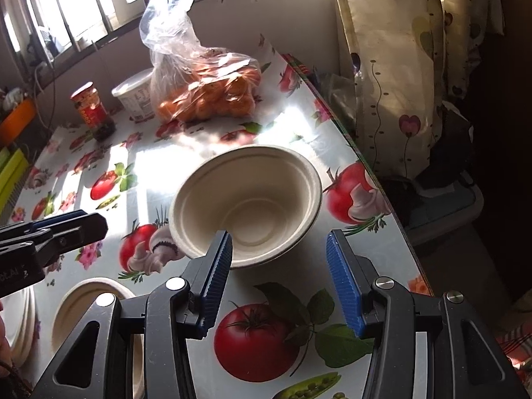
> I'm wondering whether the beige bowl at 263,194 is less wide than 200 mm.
yes
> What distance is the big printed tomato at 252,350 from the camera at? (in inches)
6.0 in
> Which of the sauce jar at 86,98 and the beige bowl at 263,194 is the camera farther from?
the sauce jar
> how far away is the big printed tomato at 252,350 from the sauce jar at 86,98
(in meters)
0.566 m
